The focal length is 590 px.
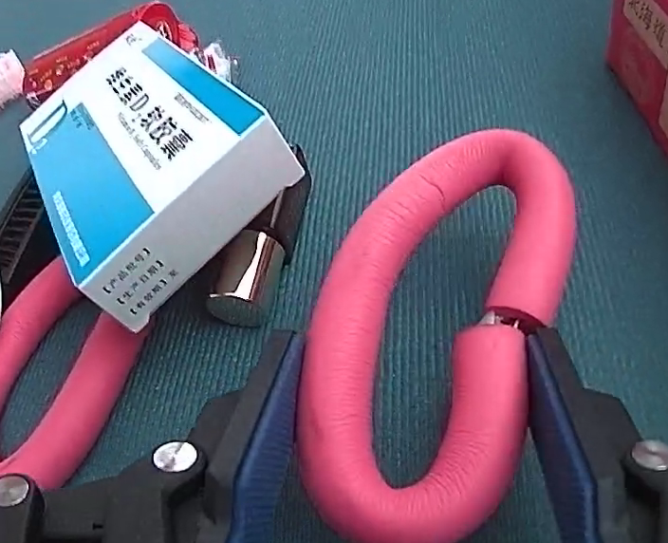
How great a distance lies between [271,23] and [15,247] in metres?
0.166

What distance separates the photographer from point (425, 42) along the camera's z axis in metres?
0.239

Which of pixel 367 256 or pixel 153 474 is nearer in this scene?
pixel 153 474

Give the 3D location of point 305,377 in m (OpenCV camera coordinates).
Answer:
(-0.006, 0.021, 0.115)

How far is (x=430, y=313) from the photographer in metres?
0.161

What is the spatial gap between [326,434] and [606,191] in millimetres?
122

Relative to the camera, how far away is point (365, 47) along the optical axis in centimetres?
24.4

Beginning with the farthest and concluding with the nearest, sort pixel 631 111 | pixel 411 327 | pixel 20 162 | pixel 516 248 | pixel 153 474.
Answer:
1. pixel 20 162
2. pixel 631 111
3. pixel 411 327
4. pixel 516 248
5. pixel 153 474

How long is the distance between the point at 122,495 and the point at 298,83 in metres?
0.198

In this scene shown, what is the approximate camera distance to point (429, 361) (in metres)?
0.153

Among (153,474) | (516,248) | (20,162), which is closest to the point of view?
(153,474)

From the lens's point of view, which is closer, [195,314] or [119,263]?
[119,263]

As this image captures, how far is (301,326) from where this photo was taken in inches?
6.63

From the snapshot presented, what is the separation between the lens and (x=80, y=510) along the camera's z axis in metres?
0.076

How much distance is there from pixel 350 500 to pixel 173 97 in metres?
0.119

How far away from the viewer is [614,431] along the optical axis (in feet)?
0.266

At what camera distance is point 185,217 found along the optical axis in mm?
139

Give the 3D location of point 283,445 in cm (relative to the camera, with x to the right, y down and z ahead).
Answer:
(-1.0, 3.1, 10.1)

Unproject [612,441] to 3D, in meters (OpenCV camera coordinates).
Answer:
(0.041, 0.027, 0.079)

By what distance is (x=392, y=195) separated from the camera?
14.0 centimetres

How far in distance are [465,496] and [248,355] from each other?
0.086 meters

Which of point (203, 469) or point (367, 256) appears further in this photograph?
point (367, 256)

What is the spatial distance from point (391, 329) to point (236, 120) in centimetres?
6.9
